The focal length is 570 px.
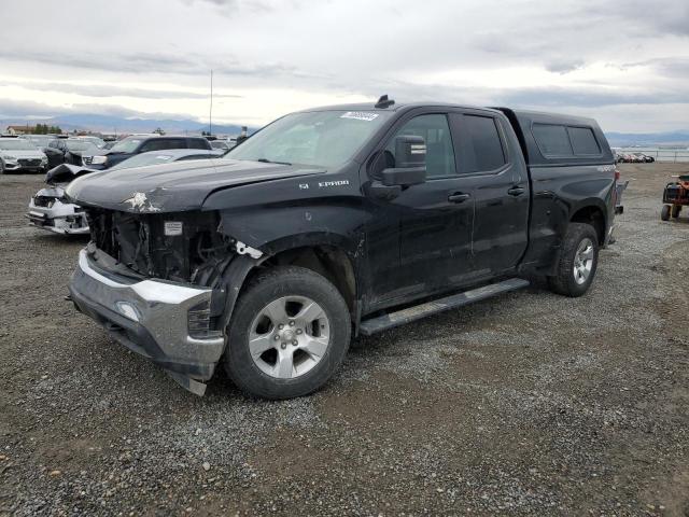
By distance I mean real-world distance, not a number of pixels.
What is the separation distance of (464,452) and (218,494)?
131 centimetres

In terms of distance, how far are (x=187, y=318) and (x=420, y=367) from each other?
182cm

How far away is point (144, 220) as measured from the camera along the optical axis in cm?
339

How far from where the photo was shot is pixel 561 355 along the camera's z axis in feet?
14.8

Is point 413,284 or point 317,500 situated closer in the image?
point 317,500

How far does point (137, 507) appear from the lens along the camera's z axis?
2.58 m

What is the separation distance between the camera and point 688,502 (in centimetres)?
272

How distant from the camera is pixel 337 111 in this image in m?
4.64

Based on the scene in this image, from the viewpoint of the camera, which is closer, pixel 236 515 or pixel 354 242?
pixel 236 515

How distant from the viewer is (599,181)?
20.4 feet

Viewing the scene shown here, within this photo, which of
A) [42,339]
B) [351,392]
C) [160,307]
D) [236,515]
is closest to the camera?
[236,515]

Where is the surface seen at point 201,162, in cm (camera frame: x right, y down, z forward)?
(-109, -74, 438)

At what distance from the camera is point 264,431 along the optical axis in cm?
326

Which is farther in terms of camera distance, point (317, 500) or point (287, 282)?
point (287, 282)

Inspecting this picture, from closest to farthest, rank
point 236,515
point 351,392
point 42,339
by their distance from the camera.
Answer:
point 236,515 < point 351,392 < point 42,339

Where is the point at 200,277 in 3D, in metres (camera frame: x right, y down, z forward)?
(-0.83, 0.11, 3.30)

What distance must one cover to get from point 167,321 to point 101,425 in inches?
29.2

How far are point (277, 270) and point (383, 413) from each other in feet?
3.57

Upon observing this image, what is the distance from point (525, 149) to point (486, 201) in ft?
3.33

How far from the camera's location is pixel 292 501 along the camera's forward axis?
8.71ft

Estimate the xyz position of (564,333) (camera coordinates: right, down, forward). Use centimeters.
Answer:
(195, 66, 506)

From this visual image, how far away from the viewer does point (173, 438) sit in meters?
3.15

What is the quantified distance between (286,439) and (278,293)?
2.75 feet
